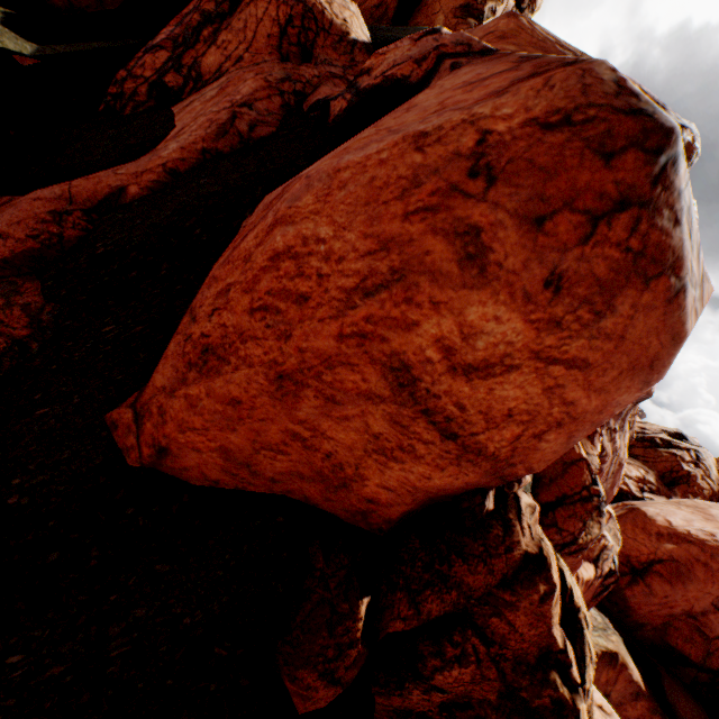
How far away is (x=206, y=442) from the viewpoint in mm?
3188

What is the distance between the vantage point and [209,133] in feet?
17.9

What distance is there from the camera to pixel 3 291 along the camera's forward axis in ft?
15.8

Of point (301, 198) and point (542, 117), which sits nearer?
point (542, 117)

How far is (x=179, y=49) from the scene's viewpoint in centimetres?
743

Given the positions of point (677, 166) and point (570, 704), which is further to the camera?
point (570, 704)

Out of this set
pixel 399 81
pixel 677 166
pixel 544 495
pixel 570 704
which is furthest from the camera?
pixel 544 495

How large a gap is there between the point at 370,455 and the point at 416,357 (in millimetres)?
983

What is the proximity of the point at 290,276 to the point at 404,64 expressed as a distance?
12.6 feet

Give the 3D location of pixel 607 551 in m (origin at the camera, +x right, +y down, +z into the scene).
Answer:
(11.90, 9.20, 17.27)

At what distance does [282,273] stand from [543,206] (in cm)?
183

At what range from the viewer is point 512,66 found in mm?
2963

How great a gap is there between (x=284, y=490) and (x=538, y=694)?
9.23ft

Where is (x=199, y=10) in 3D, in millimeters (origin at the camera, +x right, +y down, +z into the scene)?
(-3223, -7023, 7238)

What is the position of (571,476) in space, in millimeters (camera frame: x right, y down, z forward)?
(3099, 1718, 5262)

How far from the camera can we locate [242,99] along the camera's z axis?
5.75 m

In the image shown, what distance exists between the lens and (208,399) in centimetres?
306

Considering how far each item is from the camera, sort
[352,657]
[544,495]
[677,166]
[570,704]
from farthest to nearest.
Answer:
[544,495], [570,704], [352,657], [677,166]

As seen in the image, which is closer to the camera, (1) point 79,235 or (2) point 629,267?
(2) point 629,267

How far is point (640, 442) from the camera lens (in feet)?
120

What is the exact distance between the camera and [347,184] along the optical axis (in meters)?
2.70

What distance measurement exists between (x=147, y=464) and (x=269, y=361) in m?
1.77

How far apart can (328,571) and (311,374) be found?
184 centimetres
